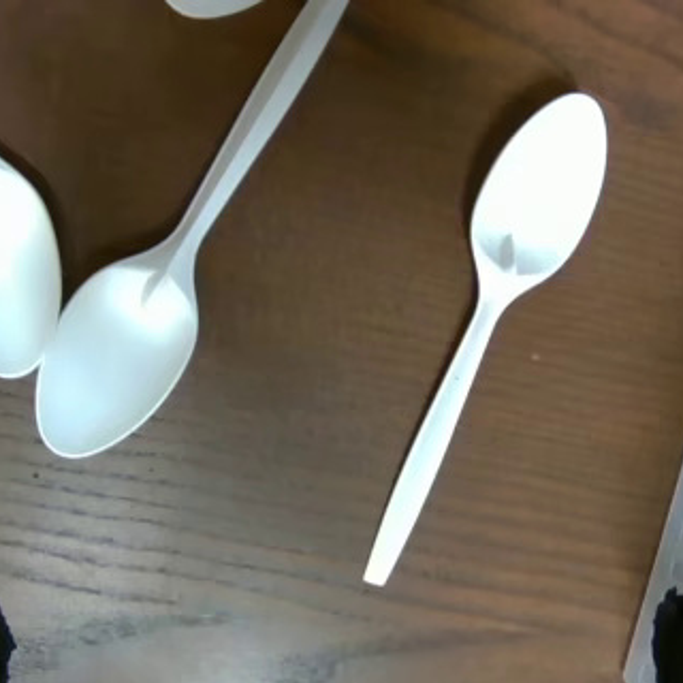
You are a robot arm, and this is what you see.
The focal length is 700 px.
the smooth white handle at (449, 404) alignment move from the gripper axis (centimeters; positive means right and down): +4, +4
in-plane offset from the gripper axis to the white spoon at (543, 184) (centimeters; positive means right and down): +7, -3
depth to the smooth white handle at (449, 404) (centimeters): 23
